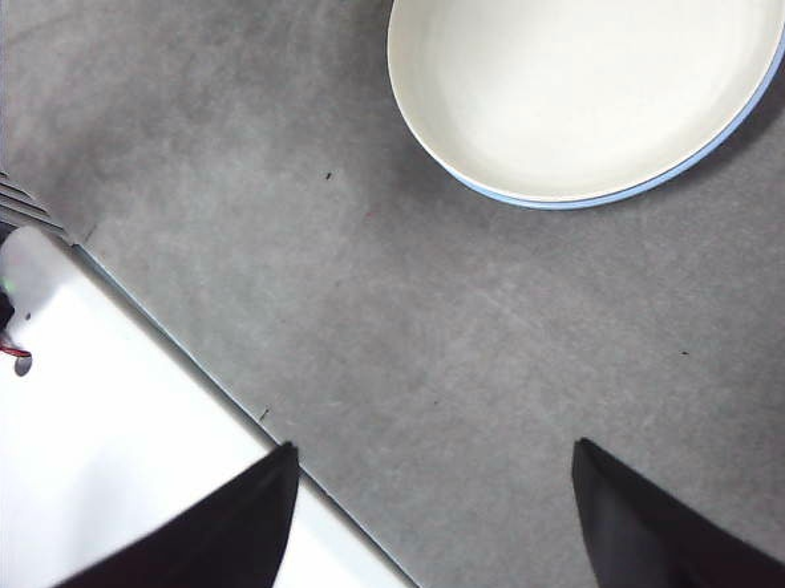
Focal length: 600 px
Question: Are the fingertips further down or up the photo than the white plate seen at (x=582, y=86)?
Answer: Down.

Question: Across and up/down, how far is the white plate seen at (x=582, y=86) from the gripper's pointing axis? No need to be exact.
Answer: 8 centimetres right and 7 centimetres up.

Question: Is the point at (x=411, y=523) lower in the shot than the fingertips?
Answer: Yes.

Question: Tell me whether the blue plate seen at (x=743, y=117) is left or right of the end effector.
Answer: Right.

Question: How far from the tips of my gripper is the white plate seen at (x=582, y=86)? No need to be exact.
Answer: 27 centimetres.

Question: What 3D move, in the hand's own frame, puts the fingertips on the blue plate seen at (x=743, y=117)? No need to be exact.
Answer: 14 centimetres right, 6 centimetres up and 18 centimetres forward.

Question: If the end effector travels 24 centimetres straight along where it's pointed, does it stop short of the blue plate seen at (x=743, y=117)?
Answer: No.

